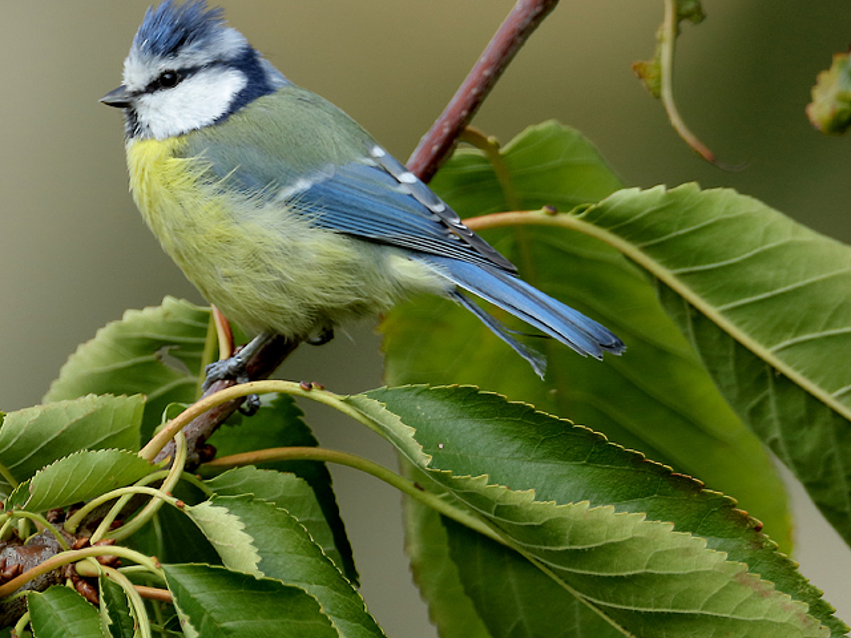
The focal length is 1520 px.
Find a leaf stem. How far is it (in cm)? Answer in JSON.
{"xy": [241, 394], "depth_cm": 29.8}
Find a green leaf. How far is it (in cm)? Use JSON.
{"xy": [656, 564], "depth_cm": 26.8}
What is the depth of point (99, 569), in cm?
26.9
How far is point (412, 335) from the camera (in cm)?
41.7
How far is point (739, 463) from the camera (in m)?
0.383
